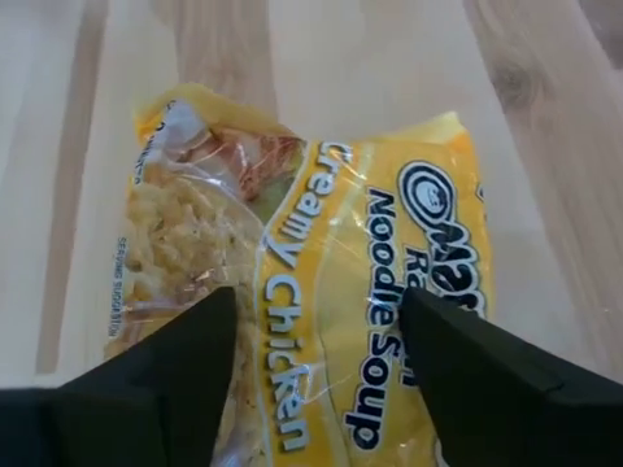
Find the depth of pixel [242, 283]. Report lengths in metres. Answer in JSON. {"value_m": 0.091}
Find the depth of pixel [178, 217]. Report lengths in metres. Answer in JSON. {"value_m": 0.096}
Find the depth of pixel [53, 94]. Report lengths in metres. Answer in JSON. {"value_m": 0.147}
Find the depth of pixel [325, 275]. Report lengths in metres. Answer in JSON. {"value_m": 0.091}
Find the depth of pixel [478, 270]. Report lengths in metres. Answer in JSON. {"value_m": 0.095}
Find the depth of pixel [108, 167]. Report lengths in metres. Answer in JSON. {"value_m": 0.135}
